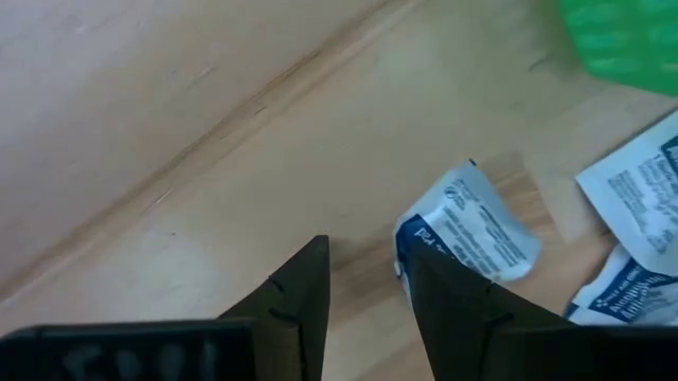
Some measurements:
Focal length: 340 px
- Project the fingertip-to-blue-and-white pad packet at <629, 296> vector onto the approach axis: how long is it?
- approximately 0.6 cm
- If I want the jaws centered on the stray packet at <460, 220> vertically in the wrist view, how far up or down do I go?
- up 0.9 cm
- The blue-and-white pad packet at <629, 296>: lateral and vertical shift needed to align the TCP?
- right 9.4 cm, then down 2.2 cm
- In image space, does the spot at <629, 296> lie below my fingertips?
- yes
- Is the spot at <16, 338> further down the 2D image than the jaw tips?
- yes
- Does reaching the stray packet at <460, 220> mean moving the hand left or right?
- right
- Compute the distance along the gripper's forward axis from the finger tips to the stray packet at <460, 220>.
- approximately 0.6 cm
